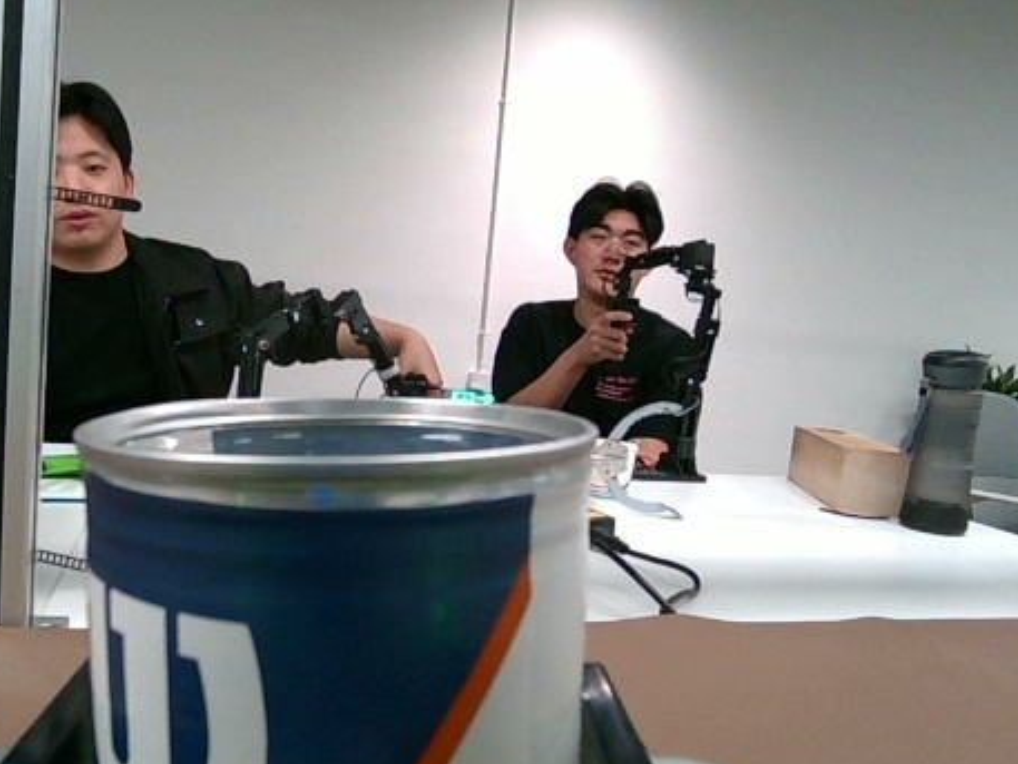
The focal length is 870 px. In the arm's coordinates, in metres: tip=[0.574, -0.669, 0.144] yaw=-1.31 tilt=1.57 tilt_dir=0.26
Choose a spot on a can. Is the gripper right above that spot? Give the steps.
Can: at (337, 595)
Going straight down, the gripper lands at: (346, 725)
Offset right in the image ≈ -0.001 m
Offset up in the image ≈ -0.062 m, ignoring height (the point only appears above the landing spot because of the viewpoint)
Image right, in the arm's axes = (cos(yaw), sin(yaw)) = (cos(-1.31), sin(-1.31)) = (0.258, -0.966)
Image up, in the arm's axes = (-sin(yaw), cos(yaw)) = (0.966, 0.258)
Move = offset right × image right + offset up × image up = -0.001 × (0.258, -0.966) + (-0.062) × (0.966, 0.258) = (-0.060, -0.015) m
New position = tip + move = (0.574, -0.669) + (-0.060, -0.015) = (0.514, -0.684) m
Length of the move = √((-0.060)² + (-0.015)²) = 0.062 m
Lined up (within 0.02 m)? 0.062 ≥ 0.02, so no
